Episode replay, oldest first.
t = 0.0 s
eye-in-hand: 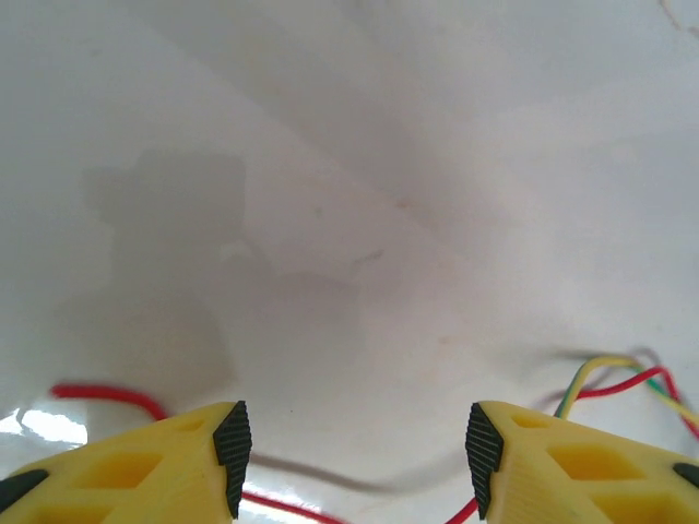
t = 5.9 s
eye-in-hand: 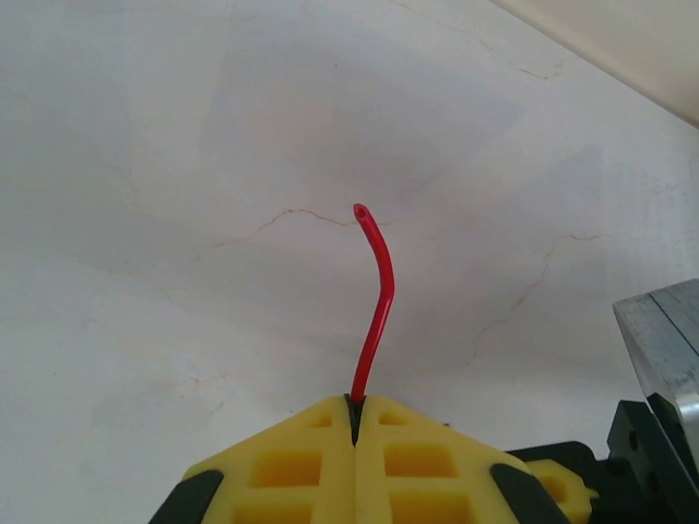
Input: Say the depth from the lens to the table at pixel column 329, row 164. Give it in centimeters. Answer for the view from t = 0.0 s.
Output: The distance between the lens and the table at pixel column 329, row 164 is 10.5 centimeters.
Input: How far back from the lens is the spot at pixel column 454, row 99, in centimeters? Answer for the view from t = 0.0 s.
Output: The distance between the camera and the spot at pixel column 454, row 99 comes out to 11.5 centimeters.
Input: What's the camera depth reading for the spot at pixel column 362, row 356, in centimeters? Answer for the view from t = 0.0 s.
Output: The camera sees the spot at pixel column 362, row 356 at a depth of 11.6 centimeters.
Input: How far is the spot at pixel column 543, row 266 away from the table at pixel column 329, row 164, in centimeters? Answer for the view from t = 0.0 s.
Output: Measured in 3D, the distance from the spot at pixel column 543, row 266 to the table at pixel column 329, row 164 is 7.7 centimeters.
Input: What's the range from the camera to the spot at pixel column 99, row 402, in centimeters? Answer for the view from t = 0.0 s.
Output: Seen from the camera, the spot at pixel column 99, row 402 lies at a depth of 9.4 centimeters.
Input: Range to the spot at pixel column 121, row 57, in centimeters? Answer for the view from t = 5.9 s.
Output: From the lens, the spot at pixel column 121, row 57 is about 24.8 centimeters away.
